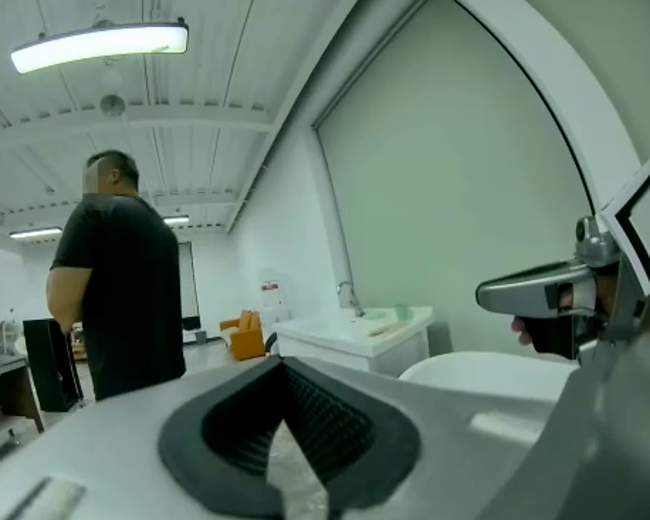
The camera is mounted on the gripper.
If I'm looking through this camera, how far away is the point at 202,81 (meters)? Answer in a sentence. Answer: Judging by eye, the point at 202,81 is 1.25 m from the camera.
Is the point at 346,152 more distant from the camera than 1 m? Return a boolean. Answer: true
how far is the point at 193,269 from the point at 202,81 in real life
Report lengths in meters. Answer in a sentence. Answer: The straight-line distance between the point at 202,81 and the point at 193,269 is 3.64 m.
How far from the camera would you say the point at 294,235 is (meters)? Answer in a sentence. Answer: The point at 294,235 appears at a camera distance of 2.14 m.
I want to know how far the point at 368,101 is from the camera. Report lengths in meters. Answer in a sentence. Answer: In camera coordinates, the point at 368,101 has a depth of 1.32 m.
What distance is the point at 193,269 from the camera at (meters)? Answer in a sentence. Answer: The range from the camera to the point at 193,269 is 3.94 m.
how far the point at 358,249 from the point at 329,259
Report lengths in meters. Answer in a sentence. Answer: The real-world distance between the point at 358,249 and the point at 329,259 is approximately 0.23 m.
